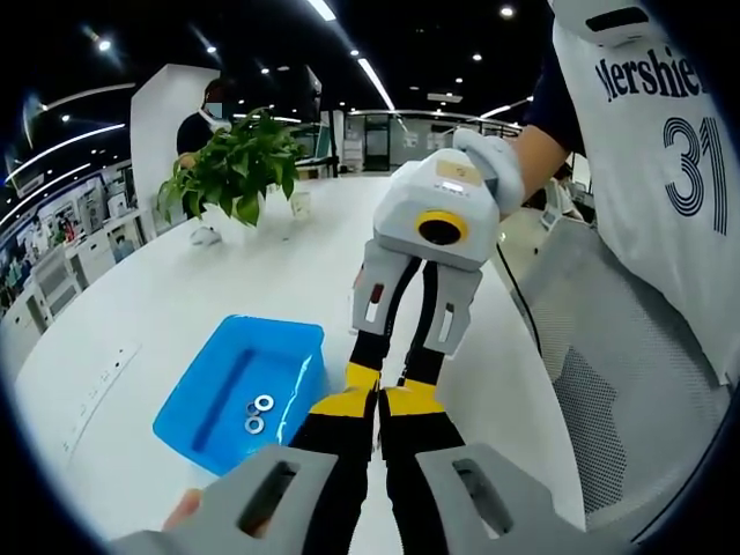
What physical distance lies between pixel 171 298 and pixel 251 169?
31.6cm

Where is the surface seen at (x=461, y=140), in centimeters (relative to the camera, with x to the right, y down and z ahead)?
(5.5, -8.7, 12.8)

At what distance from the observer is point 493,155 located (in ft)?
0.382

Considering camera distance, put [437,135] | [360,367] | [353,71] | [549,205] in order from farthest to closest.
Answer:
1. [437,135]
2. [353,71]
3. [549,205]
4. [360,367]

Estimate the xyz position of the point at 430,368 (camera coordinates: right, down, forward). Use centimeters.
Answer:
(3.5, 5.6, 14.4)

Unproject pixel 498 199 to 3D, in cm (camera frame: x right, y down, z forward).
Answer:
(7.3, -4.7, 12.5)

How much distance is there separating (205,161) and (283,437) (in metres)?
0.564

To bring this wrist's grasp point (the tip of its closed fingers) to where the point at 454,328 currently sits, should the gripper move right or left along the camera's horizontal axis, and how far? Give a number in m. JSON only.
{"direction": "right", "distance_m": 0.049}

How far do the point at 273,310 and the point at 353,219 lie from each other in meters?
0.458

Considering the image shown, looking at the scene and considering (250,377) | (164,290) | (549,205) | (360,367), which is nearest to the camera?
(360,367)

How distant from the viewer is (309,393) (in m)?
0.198

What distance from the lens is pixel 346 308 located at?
0.346m

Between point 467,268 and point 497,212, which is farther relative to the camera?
point 467,268

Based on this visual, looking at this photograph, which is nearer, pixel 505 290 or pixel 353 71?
pixel 505 290

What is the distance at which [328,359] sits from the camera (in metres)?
0.264

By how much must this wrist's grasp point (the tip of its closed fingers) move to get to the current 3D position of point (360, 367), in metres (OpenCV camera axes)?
(-0.013, -0.003, 0.030)

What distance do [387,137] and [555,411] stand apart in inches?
264.17

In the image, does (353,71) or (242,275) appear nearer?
(242,275)

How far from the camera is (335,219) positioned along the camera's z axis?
72.7 centimetres

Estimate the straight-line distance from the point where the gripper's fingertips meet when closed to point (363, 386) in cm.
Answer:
2.9

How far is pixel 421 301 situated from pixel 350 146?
665.5cm

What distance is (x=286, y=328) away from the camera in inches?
9.35

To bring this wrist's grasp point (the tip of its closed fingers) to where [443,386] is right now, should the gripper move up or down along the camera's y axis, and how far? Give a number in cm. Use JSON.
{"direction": "down", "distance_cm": 5.3}

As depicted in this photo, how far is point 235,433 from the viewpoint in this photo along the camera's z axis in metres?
0.167

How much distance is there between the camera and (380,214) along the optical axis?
0.441 feet

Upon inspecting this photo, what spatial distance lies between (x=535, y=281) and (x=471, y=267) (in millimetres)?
264

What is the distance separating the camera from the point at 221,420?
0.176m
